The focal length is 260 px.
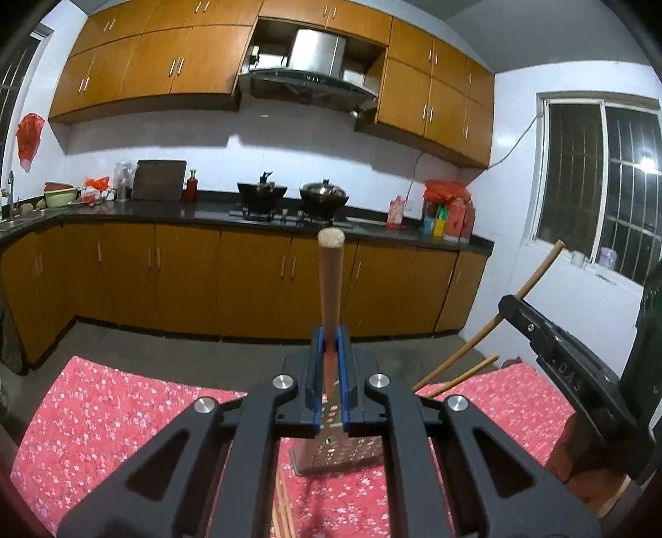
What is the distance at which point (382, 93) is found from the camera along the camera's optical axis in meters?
1.355

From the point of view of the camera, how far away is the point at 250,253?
1299mm

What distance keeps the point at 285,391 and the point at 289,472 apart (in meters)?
0.321

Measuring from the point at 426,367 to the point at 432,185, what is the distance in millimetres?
1481

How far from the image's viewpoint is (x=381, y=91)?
135.3 cm

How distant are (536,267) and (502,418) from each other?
58.29 inches

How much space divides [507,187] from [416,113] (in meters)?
0.933

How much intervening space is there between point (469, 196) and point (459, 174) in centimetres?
32.9

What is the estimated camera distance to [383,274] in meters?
1.564

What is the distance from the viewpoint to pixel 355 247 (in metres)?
1.455

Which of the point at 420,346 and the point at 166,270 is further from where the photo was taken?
the point at 420,346

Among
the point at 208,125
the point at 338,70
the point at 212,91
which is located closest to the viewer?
the point at 212,91

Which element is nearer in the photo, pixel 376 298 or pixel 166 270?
pixel 166 270

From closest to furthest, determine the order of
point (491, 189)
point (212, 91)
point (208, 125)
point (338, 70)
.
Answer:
point (212, 91)
point (338, 70)
point (208, 125)
point (491, 189)

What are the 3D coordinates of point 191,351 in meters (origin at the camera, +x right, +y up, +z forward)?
(-0.823, -0.487, 1.293)

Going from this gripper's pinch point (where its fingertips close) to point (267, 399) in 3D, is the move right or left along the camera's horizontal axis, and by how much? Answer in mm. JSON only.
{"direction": "left", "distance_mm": 18}

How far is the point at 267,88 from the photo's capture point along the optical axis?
1303 millimetres

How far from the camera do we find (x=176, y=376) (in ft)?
3.541

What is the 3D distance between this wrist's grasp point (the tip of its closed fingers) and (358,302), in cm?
148.0

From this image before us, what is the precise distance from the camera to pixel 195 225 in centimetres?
116.5

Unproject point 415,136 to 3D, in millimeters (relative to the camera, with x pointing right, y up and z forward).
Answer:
(614, 955, 1575)

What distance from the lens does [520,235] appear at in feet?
4.887

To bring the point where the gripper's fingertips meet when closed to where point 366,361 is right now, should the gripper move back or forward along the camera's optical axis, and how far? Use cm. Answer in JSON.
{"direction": "back", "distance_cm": 4.4}

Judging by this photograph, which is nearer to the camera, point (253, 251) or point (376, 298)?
point (253, 251)

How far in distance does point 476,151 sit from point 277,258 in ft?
5.805

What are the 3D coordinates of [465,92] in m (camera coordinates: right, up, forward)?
(1.096, 1.441, 1.467)

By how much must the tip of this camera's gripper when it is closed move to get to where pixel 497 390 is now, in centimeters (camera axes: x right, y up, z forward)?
(42.6, -27.1, 36.0)
